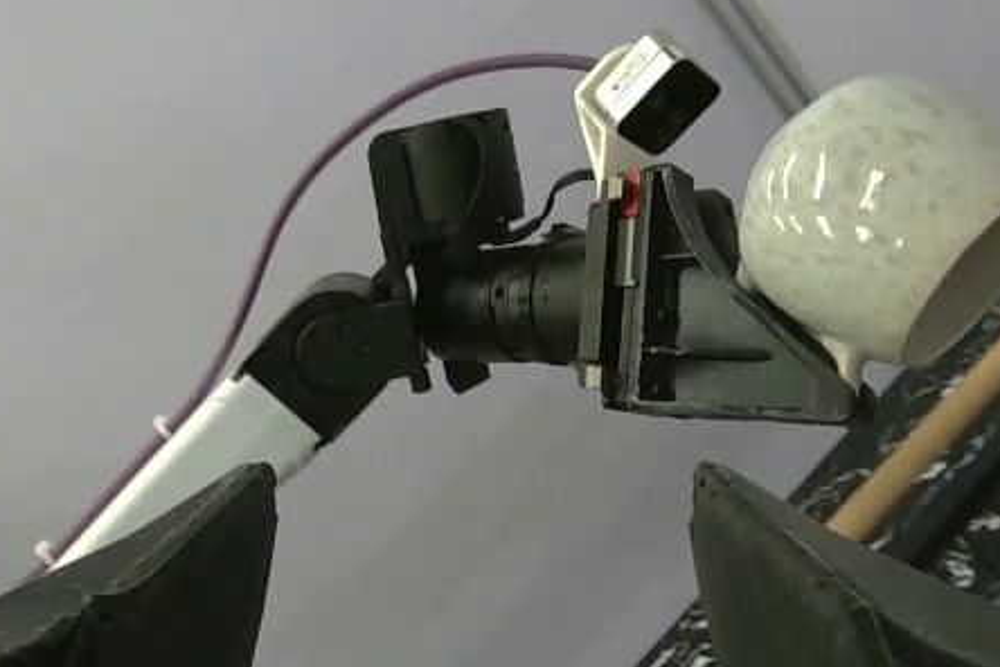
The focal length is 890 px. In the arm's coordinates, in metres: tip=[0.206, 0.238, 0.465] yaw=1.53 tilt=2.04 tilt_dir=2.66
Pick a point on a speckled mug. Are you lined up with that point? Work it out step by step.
Speckled mug: pixel (895, 212)
Going straight down, the gripper lands: below the image
Error right in the image ≈ 0.127 m
Error up in the image ≈ 0.148 m
Image right, in the arm's axes = (cos(yaw), sin(yaw)) = (cos(1.53), sin(1.53)) = (0.041, 0.999)
Image up, in the arm's axes = (-sin(yaw), cos(yaw)) = (-0.999, 0.041)
Move = error right · image right + error up · image up = 0.127 · (0.041, 0.999) + 0.148 · (-0.999, 0.041) = (-0.143, 0.133) m
Goal = tip + move = (0.206, 0.238) + (-0.143, 0.133) = (0.063, 0.371) m
Length of the move = √((-0.143)² + 0.133²) = 0.195 m
Lined up (within 0.02 m)? 0.195 ≥ 0.02, so no
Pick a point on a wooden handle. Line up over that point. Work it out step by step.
Wooden handle: pixel (870, 505)
Going straight down, the gripper lands: below the image
Error right in the image ≈ 0.079 m
Error up in the image ≈ 0.317 m
Image right, in the arm's axes = (cos(yaw), sin(yaw)) = (cos(1.53), sin(1.53)) = (0.041, 0.999)
Image up, in the arm's axes = (-sin(yaw), cos(yaw)) = (-0.999, 0.041)
Move = error right · image right + error up · image up = 0.079 · (0.041, 0.999) + 0.317 · (-0.999, 0.041) = (-0.313, 0.092) m
Goal = tip + move = (0.206, 0.238) + (-0.313, 0.092) = (-0.107, 0.330) m
Length of the move = √((-0.313)² + 0.092²) = 0.326 m
Lined up already (within 0.02 m)? 0.326 ≥ 0.02, so no
